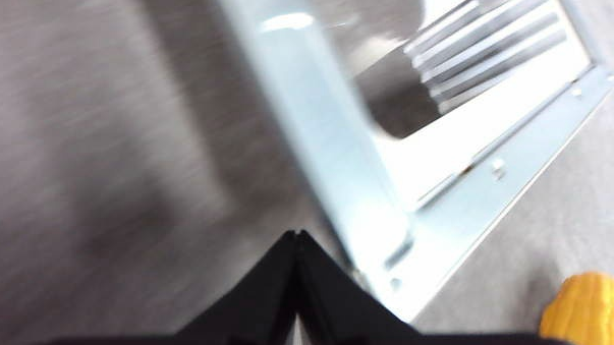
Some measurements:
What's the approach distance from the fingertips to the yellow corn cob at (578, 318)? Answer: 76 millimeters
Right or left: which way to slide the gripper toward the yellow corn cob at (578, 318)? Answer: right
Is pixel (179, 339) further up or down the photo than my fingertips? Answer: down
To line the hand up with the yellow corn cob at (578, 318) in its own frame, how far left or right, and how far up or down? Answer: 135 millimeters to the right and 81 millimeters down
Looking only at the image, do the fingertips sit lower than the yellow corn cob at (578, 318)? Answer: no
